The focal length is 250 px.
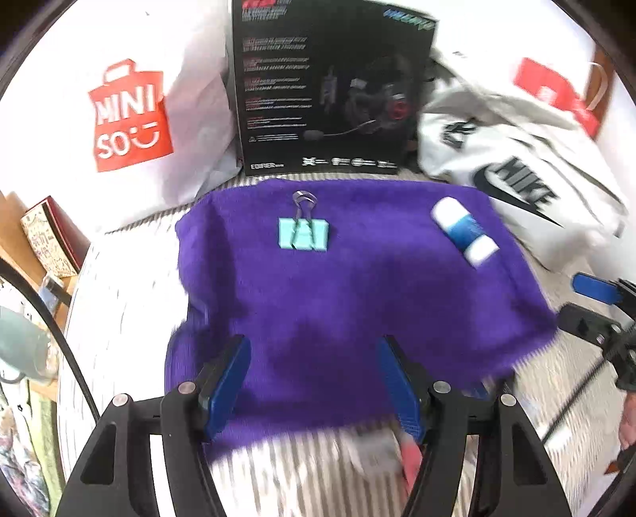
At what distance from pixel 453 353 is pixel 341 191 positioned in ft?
0.601

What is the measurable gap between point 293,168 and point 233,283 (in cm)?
17.0

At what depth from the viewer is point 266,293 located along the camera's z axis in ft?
0.635

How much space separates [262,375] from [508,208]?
338mm

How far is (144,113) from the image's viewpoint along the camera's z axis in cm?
12.5

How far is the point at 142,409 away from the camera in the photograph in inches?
2.39

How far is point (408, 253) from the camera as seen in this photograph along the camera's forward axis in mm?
226

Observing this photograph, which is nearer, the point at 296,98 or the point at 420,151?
the point at 296,98

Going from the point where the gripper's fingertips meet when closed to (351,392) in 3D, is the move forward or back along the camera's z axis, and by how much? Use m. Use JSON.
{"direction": "forward", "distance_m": 0.024}

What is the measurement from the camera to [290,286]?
0.198m

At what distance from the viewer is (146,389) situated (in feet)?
0.476

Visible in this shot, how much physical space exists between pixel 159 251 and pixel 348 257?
0.192m

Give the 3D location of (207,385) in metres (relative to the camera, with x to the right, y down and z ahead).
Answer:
(-0.037, 0.037, 0.072)

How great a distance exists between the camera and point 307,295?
195 millimetres

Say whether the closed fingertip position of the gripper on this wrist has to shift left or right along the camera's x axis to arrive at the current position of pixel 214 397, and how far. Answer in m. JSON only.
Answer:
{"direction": "left", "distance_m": 0.032}

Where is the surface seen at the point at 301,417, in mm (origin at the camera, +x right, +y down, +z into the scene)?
(-9, 94, 144)

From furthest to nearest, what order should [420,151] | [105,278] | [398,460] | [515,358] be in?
[420,151] > [105,278] > [515,358] > [398,460]

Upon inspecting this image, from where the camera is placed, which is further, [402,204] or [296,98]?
[402,204]

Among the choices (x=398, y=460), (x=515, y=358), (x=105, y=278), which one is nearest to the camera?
(x=398, y=460)

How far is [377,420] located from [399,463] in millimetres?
40

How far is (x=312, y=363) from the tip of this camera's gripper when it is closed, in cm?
4.5

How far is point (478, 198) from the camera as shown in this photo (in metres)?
0.246

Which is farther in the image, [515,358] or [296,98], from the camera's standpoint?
[296,98]

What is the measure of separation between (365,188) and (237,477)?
0.276 metres

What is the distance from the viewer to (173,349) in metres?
0.125

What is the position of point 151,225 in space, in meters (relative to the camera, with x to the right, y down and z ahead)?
(-0.190, -0.060, 0.235)

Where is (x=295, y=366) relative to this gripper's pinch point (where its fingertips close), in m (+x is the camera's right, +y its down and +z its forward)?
(-0.013, 0.029, 0.034)
